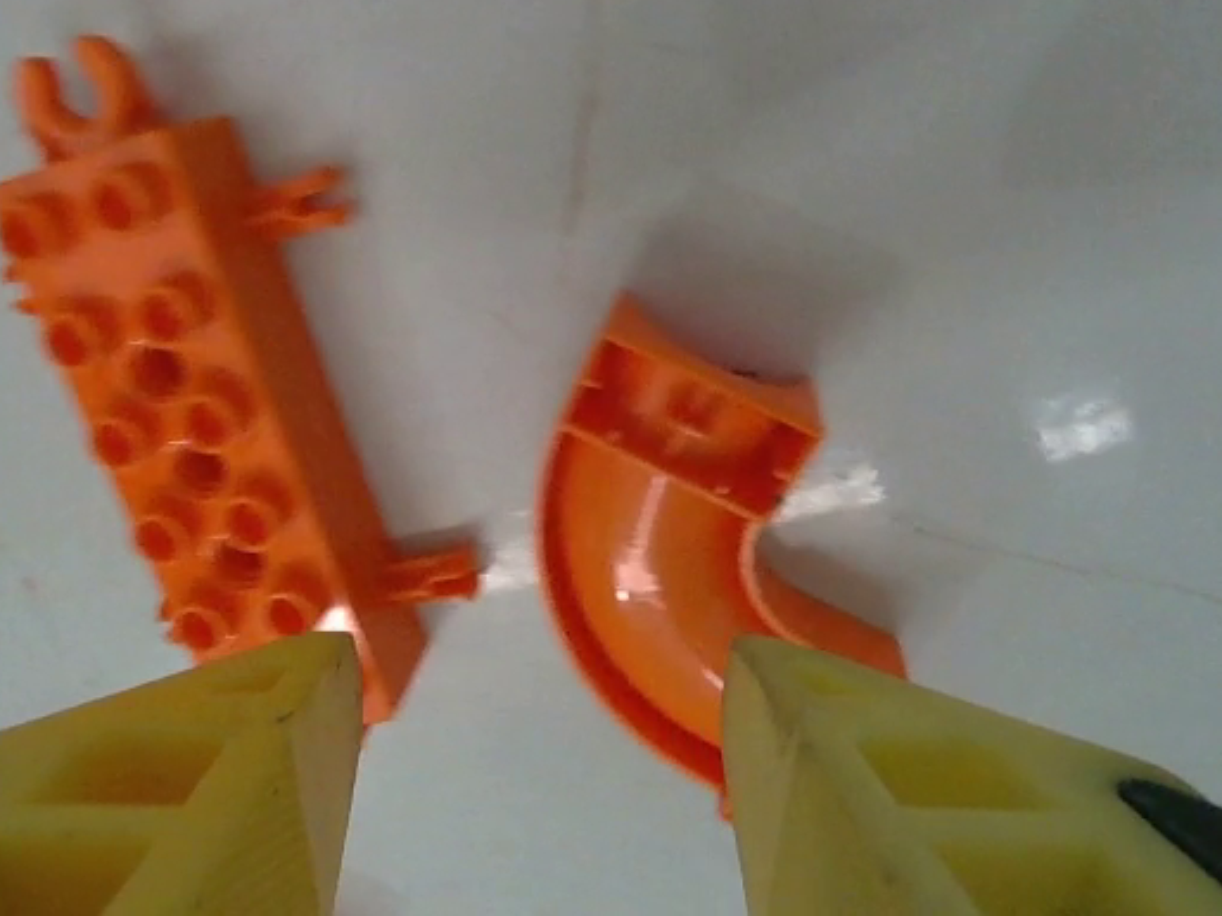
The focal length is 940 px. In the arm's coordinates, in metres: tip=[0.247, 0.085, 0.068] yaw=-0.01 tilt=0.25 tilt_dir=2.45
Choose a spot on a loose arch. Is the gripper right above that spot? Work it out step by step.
Loose arch: at (665, 537)
Where the gripper would land: (600, 489)
Offset right in the picture ≈ 0.010 m
Offset up in the picture ≈ -0.007 m
Picture right, in the arm's axes = (cos(yaw), sin(yaw)) = (cos(-0.01), sin(-0.01)) = (1.000, -0.010)
Picture up, in the arm's axes = (-sin(yaw), cos(yaw)) = (0.010, 1.000)
Move = offset right × picture right + offset up × picture up = 0.010 × (1.000, -0.010) + (-0.007) × (0.010, 1.000) = (0.010, -0.007) m
Goal = tip + move = (0.247, 0.085) + (0.010, -0.007) = (0.257, 0.078) m
Length of the move = √(0.010² + (-0.007)²) = 0.012 m
Lined up (within 0.02 m)? 0.012 < 0.02, so yes
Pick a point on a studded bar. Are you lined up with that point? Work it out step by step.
Studded bar: at (205, 404)
Where the gripper would land: (600, 489)
Offset right in the picture ≈ -0.056 m
Offset up in the picture ≈ 0.012 m
Picture right, in the arm's axes = (cos(yaw), sin(yaw)) = (cos(-0.01), sin(-0.01)) = (1.000, -0.010)
Picture up, in the arm's axes = (-sin(yaw), cos(yaw)) = (0.010, 1.000)
Move = offset right × picture right + offset up × picture up = -0.056 × (1.000, -0.010) + 0.012 × (0.010, 1.000) = (-0.056, 0.013) m
Goal = tip + move = (0.247, 0.085) + (-0.056, 0.013) = (0.191, 0.098) m
Length of the move = √((-0.056)² + 0.013²) = 0.057 m
Lined up (within 0.02 m)? 0.057 ≥ 0.02, so no
